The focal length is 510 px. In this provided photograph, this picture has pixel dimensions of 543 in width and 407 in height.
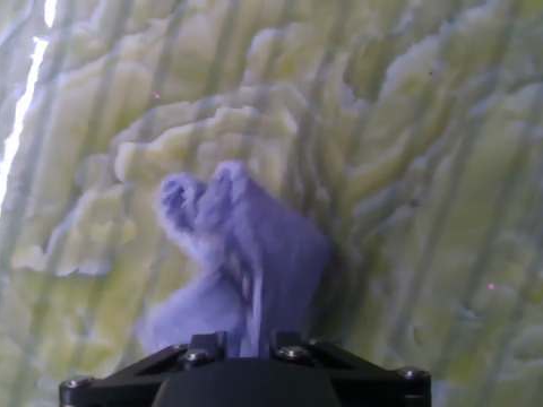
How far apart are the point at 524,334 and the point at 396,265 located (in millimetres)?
112

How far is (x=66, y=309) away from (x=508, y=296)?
13.87 inches

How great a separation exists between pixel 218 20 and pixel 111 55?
8.8 cm

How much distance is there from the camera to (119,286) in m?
0.41

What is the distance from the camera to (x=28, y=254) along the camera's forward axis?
0.41m

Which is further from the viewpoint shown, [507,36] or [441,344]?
[441,344]

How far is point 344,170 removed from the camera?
399 millimetres

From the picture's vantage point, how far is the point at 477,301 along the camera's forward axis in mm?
406

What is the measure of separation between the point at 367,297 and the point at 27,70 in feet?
1.06

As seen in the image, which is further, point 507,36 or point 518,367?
point 518,367

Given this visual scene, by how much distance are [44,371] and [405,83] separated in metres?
0.37

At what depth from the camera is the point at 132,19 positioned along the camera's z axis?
0.39m

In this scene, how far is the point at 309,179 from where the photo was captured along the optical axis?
0.40 m

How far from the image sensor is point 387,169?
0.40 m

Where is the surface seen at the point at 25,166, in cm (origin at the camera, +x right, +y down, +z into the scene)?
(-19.7, -3.0, 40.5)

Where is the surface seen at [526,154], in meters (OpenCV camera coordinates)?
(0.192, -0.037, 0.394)

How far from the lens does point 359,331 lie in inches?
16.18

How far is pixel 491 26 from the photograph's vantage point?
1.262ft

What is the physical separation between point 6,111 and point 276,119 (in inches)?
8.47

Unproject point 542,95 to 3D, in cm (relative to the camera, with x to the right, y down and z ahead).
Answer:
(20.2, -8.1, 38.9)
